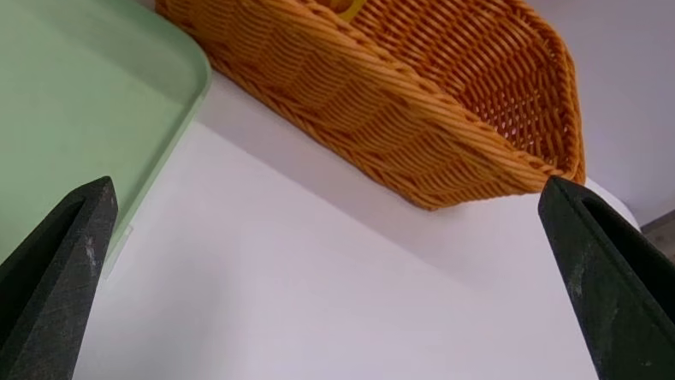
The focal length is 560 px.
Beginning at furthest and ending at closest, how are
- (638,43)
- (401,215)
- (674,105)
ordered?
(674,105)
(638,43)
(401,215)

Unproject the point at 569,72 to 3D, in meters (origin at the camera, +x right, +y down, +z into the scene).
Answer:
(0.157, -0.080, 0.403)

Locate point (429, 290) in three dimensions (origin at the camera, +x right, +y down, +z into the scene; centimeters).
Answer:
(5.4, 6.0, 33.5)

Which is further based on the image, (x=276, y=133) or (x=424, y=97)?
(x=276, y=133)

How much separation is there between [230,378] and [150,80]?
167 millimetres

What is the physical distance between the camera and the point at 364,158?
35.0cm

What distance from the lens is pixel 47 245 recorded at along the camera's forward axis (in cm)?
9.0

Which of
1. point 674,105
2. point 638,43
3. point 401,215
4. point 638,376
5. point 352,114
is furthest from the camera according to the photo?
point 674,105

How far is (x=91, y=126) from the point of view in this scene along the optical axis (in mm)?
262

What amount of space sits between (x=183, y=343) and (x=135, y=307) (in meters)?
0.026

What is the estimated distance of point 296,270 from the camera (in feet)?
0.941

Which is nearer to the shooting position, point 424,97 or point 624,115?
point 424,97

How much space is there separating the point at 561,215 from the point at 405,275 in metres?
0.218

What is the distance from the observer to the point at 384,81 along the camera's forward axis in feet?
0.905

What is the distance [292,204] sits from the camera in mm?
311

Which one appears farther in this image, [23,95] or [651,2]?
[651,2]

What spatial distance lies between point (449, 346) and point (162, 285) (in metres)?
0.168

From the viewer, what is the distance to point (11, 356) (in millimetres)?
67

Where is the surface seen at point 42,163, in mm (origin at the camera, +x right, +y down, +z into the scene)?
(-132, -12, 236)

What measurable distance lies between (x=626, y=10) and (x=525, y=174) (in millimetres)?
218

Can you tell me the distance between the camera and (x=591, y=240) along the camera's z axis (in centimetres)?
10.4

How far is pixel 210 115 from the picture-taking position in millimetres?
314

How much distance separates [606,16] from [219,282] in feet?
1.178
